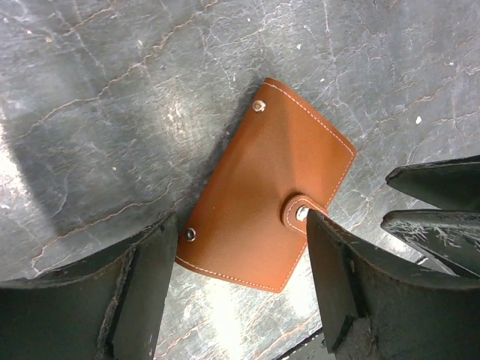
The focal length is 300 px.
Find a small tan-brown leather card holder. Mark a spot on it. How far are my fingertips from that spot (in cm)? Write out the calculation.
Where the fingertips would meet: pixel (240, 219), depth ≈ 14.9 cm
Small tan-brown leather card holder: pixel (286, 163), depth ≈ 15.8 cm
Forward = object depth − fingertip depth = 15.8 − 14.9 = 0.9 cm
Right of the fingertips ≈ 2.4 cm
Down from the fingertips ≈ -2.9 cm
Total distance = √(forward² + right² + down²) = √(0.9² + 2.4² + (-2.9)²) = 3.9 cm
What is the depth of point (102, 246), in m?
0.138
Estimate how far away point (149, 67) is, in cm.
12.8
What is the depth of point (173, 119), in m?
0.139
